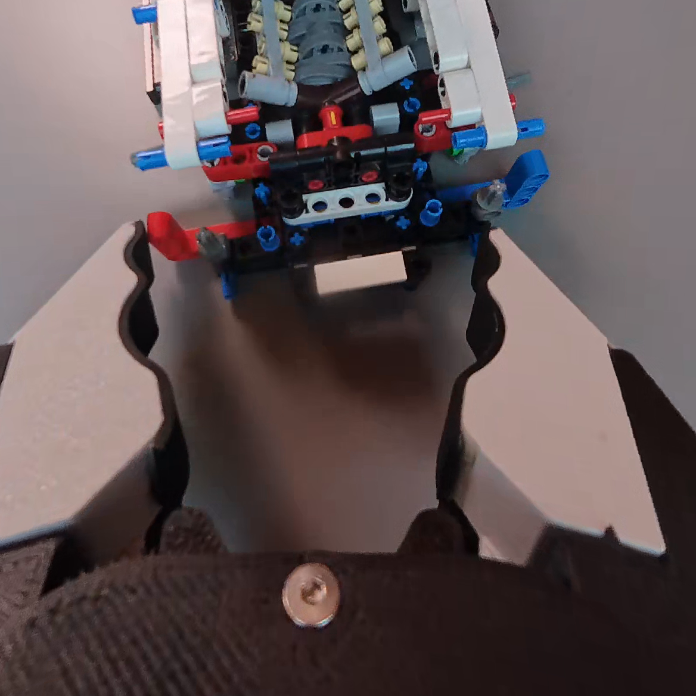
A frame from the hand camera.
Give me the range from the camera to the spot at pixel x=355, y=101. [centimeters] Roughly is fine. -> Approx. 13 centimeters.
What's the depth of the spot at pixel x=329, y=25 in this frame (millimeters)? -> Approx. 130 millimeters.
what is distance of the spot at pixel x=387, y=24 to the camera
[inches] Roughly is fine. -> Approx. 5 inches.
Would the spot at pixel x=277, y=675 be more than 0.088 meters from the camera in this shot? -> Nope.
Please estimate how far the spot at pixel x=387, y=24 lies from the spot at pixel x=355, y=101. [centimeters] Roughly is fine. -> Approx. 3 centimeters.
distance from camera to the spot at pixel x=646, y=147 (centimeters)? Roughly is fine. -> Approx. 16 centimeters.
